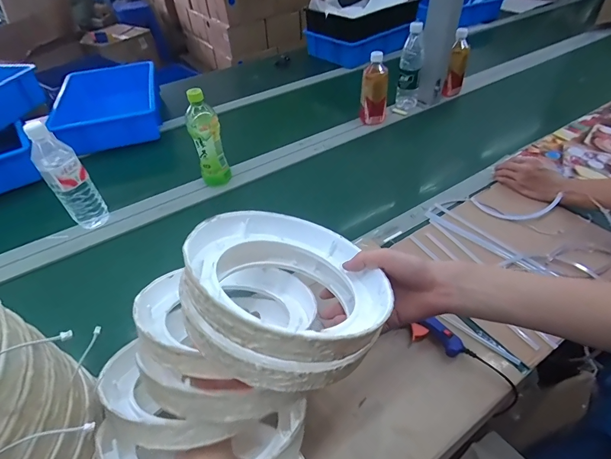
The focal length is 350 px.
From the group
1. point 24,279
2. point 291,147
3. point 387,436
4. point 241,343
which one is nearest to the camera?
point 241,343

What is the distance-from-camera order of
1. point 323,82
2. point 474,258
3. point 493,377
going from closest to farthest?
point 493,377
point 474,258
point 323,82

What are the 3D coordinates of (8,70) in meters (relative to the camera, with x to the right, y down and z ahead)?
(-0.822, -0.439, 0.953)

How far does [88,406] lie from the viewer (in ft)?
1.177

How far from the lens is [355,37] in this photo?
53.63 inches

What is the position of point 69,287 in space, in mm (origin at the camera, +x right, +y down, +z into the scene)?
(-538, 133, 788)

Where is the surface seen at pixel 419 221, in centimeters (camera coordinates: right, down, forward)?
(23.6, -1.7, 71.2)

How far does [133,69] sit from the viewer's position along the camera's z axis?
1.179 meters

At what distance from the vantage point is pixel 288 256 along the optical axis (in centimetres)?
47.7

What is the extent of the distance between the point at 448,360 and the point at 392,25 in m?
1.207

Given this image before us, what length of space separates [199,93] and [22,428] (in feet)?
2.020

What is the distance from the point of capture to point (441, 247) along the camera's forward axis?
64.8 centimetres

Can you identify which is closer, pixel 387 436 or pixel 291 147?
pixel 387 436

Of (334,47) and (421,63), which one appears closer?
(421,63)

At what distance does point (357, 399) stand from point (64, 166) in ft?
2.144

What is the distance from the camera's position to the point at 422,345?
0.511m

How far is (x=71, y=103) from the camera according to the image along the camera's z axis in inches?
42.15

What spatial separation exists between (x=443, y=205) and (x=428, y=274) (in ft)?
1.306

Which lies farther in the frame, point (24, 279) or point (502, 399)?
point (24, 279)

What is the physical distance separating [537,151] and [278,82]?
1043 millimetres

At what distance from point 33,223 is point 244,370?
97.3 cm

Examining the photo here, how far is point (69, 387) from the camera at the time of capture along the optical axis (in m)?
0.337

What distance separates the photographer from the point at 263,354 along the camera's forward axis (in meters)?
0.281
